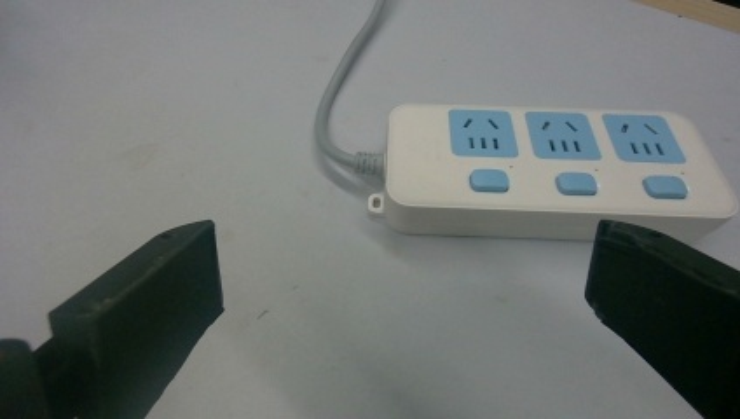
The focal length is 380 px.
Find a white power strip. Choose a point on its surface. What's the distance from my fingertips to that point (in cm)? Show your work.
Where the fingertips would meet: at (399, 231), depth ≈ 11.2 cm
White power strip: at (561, 170), depth ≈ 18.8 cm
Ahead = object depth − fingertip depth = 18.8 − 11.2 = 7.6 cm
Right of the fingertips ≈ 8.7 cm
Down from the fingertips ≈ -2.6 cm
Distance = √(ahead² + right² + down²) = √(7.6² + 8.7² + (-2.6)²) = 11.8 cm
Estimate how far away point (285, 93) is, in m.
0.269
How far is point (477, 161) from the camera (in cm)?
19.3
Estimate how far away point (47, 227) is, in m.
0.210
